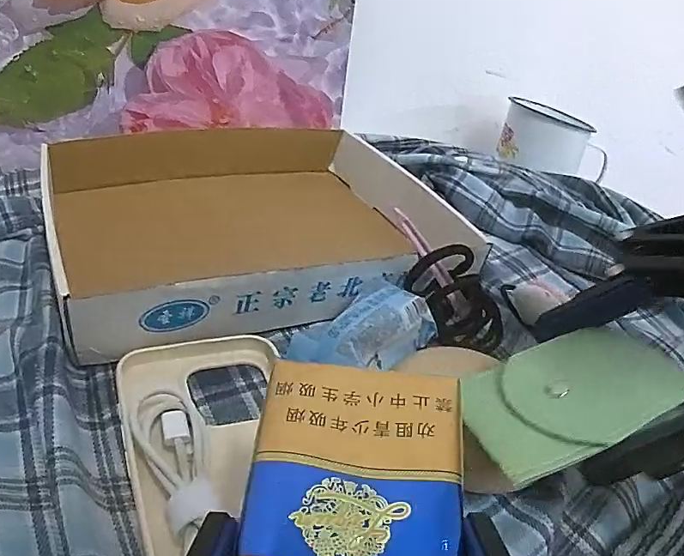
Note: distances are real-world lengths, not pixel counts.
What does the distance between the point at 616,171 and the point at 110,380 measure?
0.85 m

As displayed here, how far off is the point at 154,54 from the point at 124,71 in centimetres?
2.6

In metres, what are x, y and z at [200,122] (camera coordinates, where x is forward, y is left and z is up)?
(0.405, 0.112, 0.130)

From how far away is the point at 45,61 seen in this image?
0.33 metres

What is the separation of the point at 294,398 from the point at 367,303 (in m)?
0.11

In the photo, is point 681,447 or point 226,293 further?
point 226,293

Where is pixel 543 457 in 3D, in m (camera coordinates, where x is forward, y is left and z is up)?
(0.166, -0.071, -0.060)

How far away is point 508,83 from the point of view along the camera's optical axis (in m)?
0.62

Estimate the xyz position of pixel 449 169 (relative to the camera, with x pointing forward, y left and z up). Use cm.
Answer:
(45.0, -9.2, 9.7)

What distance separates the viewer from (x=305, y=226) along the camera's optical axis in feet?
1.16

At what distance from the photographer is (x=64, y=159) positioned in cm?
31.6

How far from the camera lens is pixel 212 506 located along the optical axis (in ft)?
0.49

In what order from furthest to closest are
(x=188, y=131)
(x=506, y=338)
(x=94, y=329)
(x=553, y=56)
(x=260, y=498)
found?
(x=553, y=56) > (x=188, y=131) > (x=506, y=338) > (x=94, y=329) > (x=260, y=498)

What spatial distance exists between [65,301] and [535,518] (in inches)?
8.04

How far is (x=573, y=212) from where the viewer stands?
1.383 feet

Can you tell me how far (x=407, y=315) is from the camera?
0.24 meters

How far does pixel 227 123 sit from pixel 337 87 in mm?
100

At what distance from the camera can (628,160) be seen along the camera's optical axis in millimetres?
805

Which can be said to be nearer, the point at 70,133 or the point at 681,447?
the point at 681,447

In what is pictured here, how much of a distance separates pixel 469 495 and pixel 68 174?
315 millimetres

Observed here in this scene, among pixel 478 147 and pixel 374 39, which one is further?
pixel 478 147

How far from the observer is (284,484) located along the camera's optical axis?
0.11 meters

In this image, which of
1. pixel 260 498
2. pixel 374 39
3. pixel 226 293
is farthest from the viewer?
pixel 374 39
